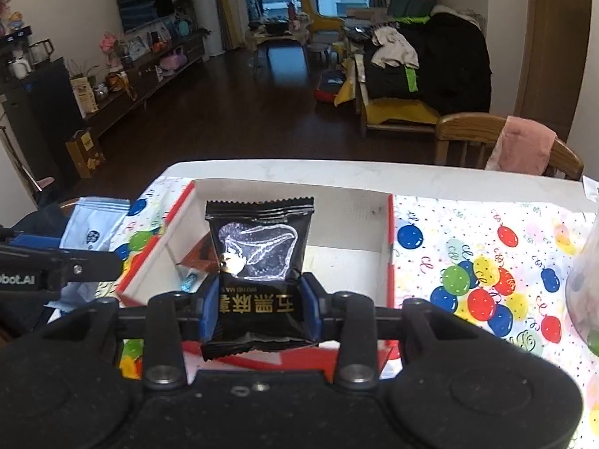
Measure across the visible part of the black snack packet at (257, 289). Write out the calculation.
Actual size: about 6.5 cm
Edges: (257, 349), (258, 203)
Size in pixels = sqrt((258 - 257)^2 + (349 - 203)^2) = 146 px
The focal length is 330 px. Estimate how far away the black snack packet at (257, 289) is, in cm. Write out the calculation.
Depth = focal length * actual size / size in pixels = 330 * 6.5 / 146 = 14.7 cm
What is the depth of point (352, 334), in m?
0.074
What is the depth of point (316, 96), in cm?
264.0
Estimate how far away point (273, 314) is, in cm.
13.3
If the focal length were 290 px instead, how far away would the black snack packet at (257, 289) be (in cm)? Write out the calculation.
Depth = focal length * actual size / size in pixels = 290 * 6.5 / 146 = 12.9 cm
